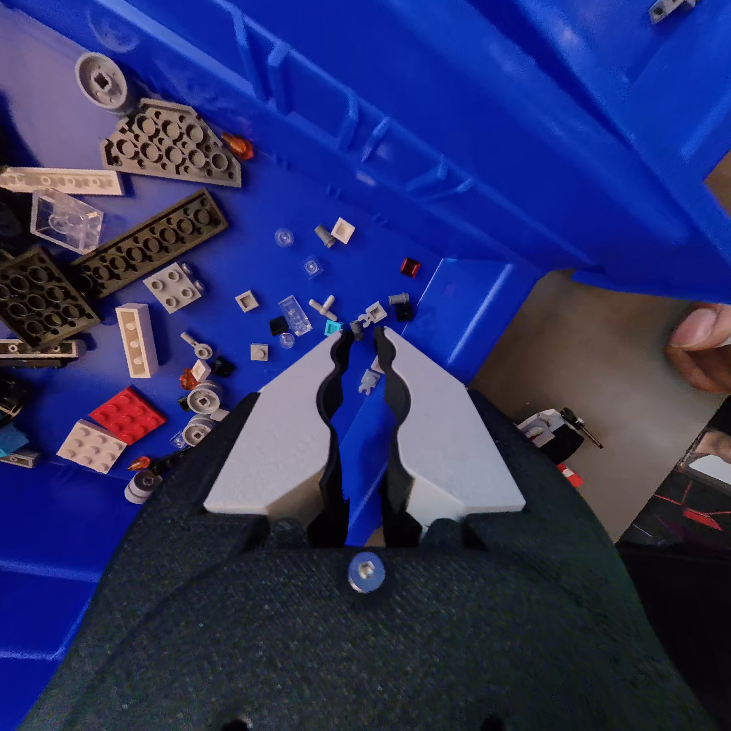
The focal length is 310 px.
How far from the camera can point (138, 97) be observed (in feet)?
0.361

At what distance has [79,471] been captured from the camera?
164 mm

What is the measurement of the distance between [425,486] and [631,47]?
0.199m

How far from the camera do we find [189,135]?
4.57 inches

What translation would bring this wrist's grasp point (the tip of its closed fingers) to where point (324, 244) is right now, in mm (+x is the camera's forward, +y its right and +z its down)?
(-14, -19, -38)

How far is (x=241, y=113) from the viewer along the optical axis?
3.74 inches

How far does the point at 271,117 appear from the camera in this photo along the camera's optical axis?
8.6 cm

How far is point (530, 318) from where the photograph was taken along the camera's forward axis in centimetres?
17.5

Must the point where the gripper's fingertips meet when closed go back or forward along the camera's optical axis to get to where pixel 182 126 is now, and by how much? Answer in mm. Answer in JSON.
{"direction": "back", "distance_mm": 38}

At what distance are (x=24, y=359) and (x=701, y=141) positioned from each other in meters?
0.270

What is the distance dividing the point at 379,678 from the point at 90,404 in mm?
180

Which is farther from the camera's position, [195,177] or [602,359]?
[602,359]

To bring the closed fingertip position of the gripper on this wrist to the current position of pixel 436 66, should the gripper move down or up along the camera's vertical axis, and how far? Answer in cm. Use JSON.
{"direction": "up", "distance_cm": 2.9}

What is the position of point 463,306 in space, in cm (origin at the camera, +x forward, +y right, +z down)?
(12.6, 4.0, -2.4)

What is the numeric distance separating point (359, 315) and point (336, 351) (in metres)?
0.045

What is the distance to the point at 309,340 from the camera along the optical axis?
15.8cm

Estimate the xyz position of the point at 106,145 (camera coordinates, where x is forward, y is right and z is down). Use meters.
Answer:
(0.111, -0.094, -0.080)

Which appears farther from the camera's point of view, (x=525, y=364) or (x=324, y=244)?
(x=525, y=364)

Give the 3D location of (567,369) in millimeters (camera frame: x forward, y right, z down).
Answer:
(191, 126, 2)

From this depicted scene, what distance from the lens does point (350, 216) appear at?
13.8 cm

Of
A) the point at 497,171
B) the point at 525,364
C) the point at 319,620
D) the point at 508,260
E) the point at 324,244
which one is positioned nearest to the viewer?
the point at 319,620

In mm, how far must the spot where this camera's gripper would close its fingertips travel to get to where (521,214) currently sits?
87

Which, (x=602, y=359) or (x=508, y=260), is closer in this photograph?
(x=508, y=260)

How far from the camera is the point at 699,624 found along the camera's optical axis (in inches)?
8.14

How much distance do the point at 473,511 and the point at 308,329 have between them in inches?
4.33

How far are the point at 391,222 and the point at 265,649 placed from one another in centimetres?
13.8

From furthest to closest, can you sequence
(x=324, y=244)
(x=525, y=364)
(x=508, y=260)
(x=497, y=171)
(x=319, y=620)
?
(x=525, y=364)
(x=324, y=244)
(x=508, y=260)
(x=497, y=171)
(x=319, y=620)
